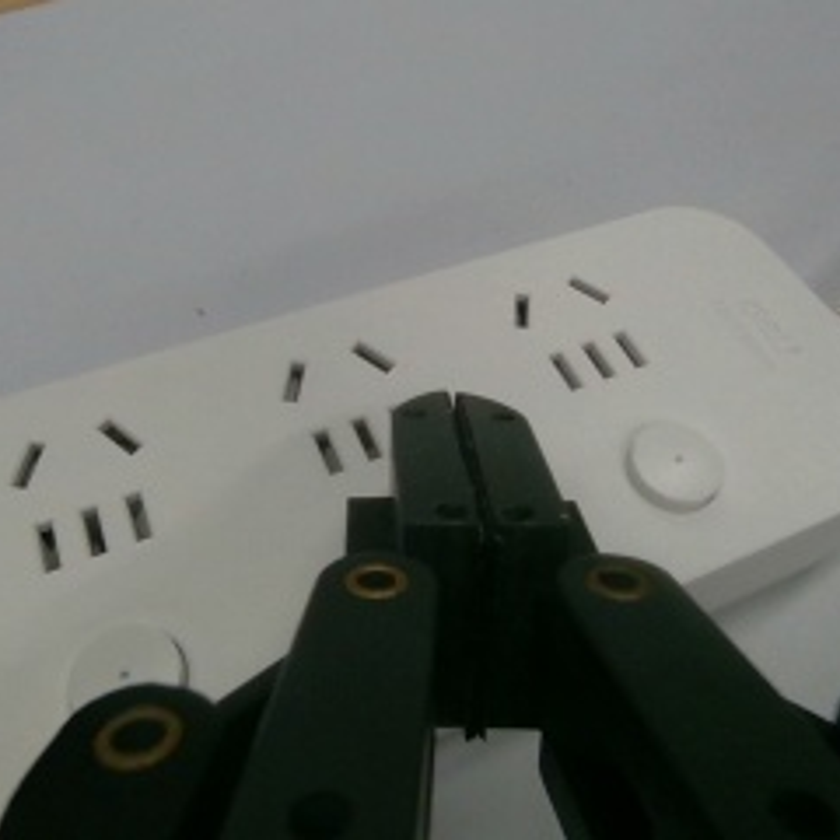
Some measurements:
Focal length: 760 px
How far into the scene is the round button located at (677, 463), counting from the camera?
About 11.6 cm from the camera.
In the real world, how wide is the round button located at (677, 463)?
Somewhere near 1.4 cm.
